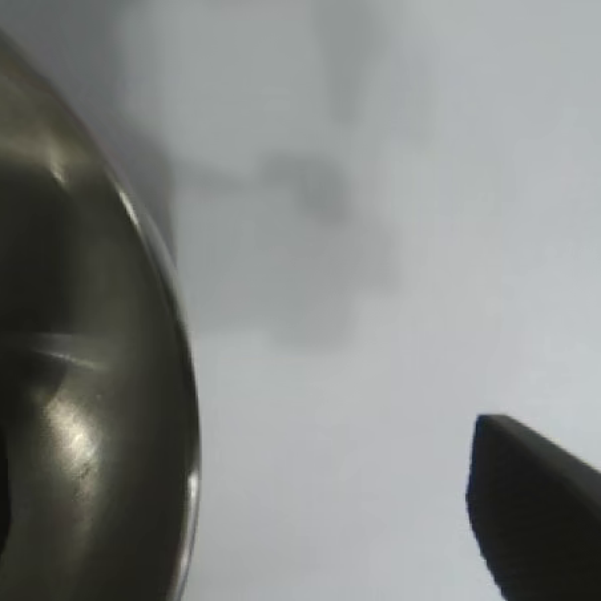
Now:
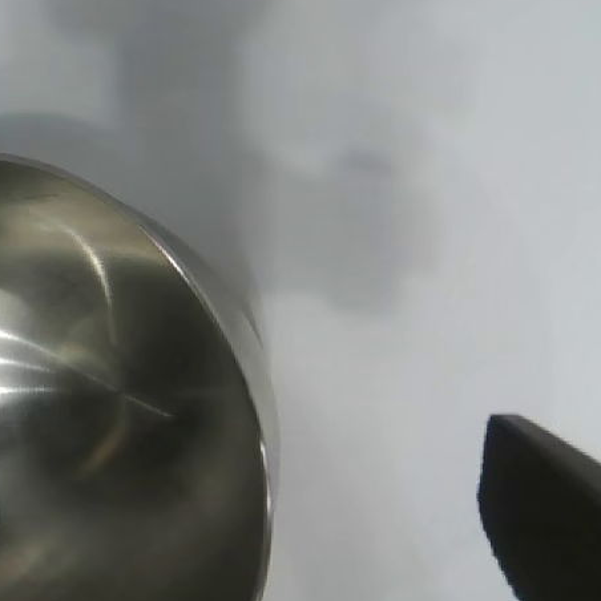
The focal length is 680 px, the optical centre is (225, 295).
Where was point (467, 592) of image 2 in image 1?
[225, 574]
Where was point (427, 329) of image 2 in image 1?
[188, 273]
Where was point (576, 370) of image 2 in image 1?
[345, 321]
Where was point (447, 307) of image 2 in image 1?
[210, 248]
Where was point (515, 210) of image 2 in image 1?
[286, 134]
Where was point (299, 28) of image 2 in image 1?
out of view
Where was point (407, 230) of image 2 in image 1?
[167, 154]
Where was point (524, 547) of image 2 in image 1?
on the gripper
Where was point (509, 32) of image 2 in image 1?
out of view
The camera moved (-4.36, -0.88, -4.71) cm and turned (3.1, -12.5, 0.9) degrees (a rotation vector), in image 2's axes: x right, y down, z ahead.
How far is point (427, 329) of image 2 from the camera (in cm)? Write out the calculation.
In image 1: (188, 273)
Lens distortion: small
With the camera's turn undone = (188, 273) rotated by (-3.1, 12.5, -0.9) degrees = (337, 309)
Parallax in x = 337 - 427 = -90 px
Pixels from centre = 337 - 225 = 112 px
Depth = (focal length * move right - pixels from centre * move ahead) / parallax = (680 * (-4.36) - 112 * (-4.71)) / (-90) = (-2964.8 - (-527.52)) / (-90) = -2437.28 / (-90) = 27.1 cm
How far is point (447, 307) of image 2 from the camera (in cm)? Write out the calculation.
In image 1: (210, 248)
Lens distortion: small
With the camera's turn undone = (210, 248) rotated by (-3.1, 12.5, -0.9) degrees = (360, 284)
Parallax in x = 360 - 447 = -87 px
Pixels from centre = 360 - 225 = 135 px
Depth = (focal length * move right - pixels from centre * move ahead) / parallax = (680 * (-4.36) - 135 * (-4.71)) / (-87) = (-2964.8 - (-635.85)) / (-87) = -2328.95 / (-87) = 26.8 cm
